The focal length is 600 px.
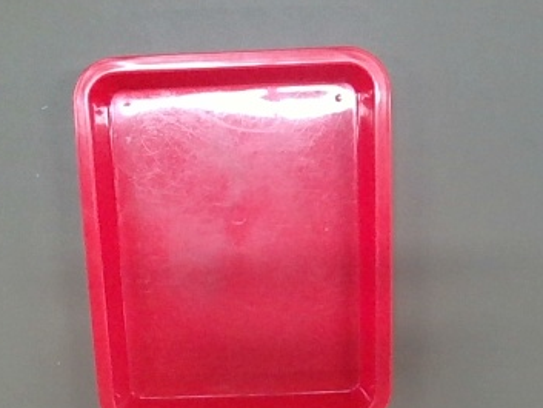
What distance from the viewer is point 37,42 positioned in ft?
1.72

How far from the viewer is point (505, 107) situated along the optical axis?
1.759 ft

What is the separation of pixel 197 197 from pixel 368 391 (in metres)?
0.24

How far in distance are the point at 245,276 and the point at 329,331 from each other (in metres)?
0.09

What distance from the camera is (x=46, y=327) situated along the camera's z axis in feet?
1.78

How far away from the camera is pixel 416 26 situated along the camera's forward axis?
1.738ft

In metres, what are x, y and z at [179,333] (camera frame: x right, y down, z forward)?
(-0.086, 0.121, 0.544)

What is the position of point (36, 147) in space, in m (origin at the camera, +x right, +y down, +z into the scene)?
(-0.210, -0.050, 0.531)

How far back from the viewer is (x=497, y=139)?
538 mm

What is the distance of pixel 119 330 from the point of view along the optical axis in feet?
1.75

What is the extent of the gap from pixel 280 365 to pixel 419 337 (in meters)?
0.13

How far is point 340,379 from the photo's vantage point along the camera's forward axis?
55.0cm

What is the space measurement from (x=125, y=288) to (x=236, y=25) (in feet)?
0.83

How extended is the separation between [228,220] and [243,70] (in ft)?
0.43

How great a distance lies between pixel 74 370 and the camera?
0.55 m

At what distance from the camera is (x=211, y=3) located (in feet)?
1.72

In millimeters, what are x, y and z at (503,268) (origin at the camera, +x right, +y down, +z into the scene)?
(212, 60, 547)

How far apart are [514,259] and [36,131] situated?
447mm
